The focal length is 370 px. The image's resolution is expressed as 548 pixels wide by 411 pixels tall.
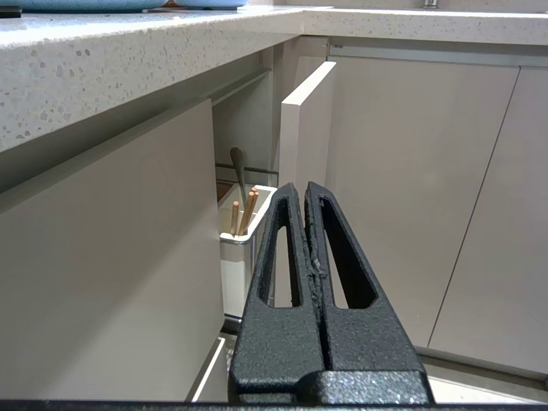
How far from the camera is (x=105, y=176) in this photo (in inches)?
10.05

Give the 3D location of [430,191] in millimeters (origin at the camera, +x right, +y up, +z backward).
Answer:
(317, 28, -759)

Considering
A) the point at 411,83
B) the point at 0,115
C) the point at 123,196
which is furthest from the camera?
the point at 411,83

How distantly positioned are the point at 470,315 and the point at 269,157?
61.5 cm

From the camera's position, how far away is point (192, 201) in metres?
0.405

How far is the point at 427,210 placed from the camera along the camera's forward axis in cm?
78.0

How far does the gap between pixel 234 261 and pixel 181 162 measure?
22.7 centimetres

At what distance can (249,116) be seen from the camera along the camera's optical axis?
0.713 m

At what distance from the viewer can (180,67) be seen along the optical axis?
286 mm

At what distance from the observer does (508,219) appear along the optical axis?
0.746 meters

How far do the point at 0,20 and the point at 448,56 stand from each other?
0.627 meters

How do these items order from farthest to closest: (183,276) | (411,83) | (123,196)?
(411,83) → (183,276) → (123,196)

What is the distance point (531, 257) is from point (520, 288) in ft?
0.276

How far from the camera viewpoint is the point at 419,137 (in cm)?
70.9

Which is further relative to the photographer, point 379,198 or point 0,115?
point 379,198

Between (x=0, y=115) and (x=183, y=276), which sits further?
(x=183, y=276)

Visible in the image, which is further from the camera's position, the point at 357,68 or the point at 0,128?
the point at 357,68

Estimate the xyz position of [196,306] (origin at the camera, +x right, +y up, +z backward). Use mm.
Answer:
(-98, -127, -459)

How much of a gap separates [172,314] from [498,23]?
24.62 inches

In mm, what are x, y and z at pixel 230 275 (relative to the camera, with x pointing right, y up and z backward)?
(-67, -109, -570)

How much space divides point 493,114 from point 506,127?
3.4cm

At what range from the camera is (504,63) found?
2.017 feet

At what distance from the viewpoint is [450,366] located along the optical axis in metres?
0.984
